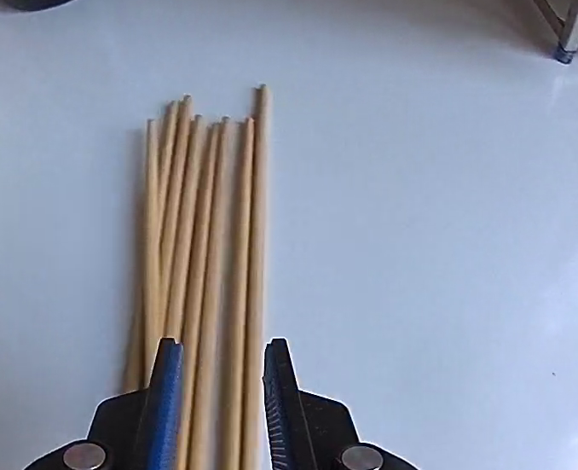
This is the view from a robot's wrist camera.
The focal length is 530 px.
Prompt: The white countertop at (475, 211) vs the spot at pixel (447, 4), which is nearer the lens?
Response: The white countertop at (475, 211).

Prompt: How far from the white countertop at (475, 211) is the spot at pixel (142, 418), in m?
Response: About 0.193 meters.

Prompt: please estimate depth for the spot at pixel (358, 113)
In m, please.
Response: About 0.268 meters.

Prompt: what is the distance from camera to the spot at pixel (205, 33) minus the distance to the spot at pixel (431, 449)
In m, please.
Response: About 0.118 meters.

